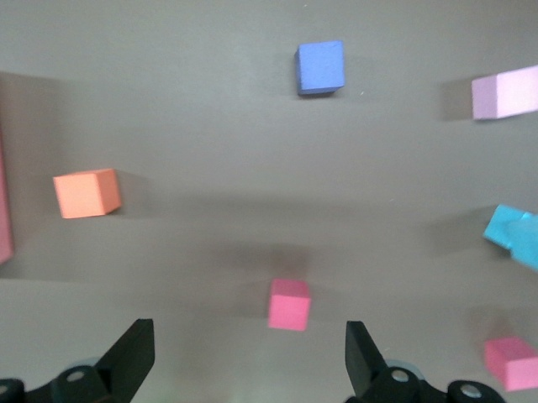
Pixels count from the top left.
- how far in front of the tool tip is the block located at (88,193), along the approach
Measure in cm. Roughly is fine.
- 31 cm.
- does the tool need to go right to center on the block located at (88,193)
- No.
